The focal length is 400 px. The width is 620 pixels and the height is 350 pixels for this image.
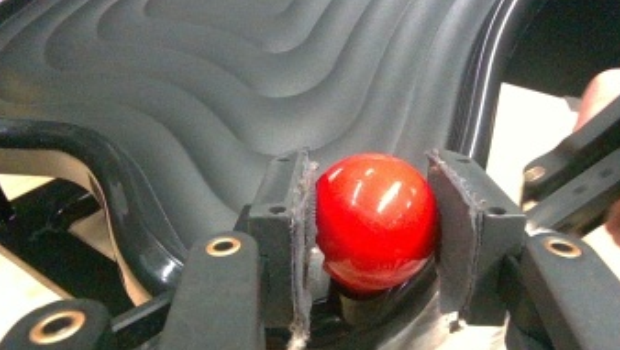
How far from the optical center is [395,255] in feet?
0.293

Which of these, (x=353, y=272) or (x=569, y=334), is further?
(x=353, y=272)

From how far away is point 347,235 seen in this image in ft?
0.301

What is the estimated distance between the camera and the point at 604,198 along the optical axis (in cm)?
13.4

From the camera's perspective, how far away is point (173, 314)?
0.057m

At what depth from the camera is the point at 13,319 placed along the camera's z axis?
0.733 ft

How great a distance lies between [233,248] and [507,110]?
1.568 ft

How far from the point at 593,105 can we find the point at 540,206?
55 millimetres

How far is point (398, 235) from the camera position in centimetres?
8.9

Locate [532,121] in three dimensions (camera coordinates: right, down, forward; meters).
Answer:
(0.259, -0.062, 0.446)

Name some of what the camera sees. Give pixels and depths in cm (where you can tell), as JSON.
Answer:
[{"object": "glossy red ball", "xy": [375, 220], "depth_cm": 9.0}, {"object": "black wavy tray", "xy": [246, 68]}]

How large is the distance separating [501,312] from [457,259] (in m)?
0.013

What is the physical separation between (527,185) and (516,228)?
93 millimetres

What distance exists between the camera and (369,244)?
0.294 feet

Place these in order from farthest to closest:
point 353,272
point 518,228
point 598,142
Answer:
point 598,142, point 353,272, point 518,228

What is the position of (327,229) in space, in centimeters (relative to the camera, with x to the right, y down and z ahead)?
(0.4, 1.3, 9.6)

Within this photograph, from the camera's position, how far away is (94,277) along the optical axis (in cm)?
24.0

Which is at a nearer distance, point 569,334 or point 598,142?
point 569,334
